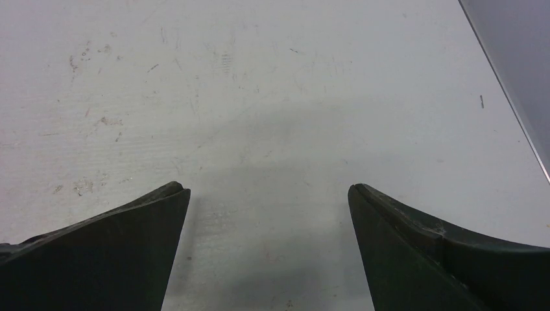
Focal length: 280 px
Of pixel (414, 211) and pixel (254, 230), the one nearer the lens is pixel (414, 211).
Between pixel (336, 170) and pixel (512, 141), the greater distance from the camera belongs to pixel (512, 141).
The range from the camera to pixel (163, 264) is 12 centimeters.
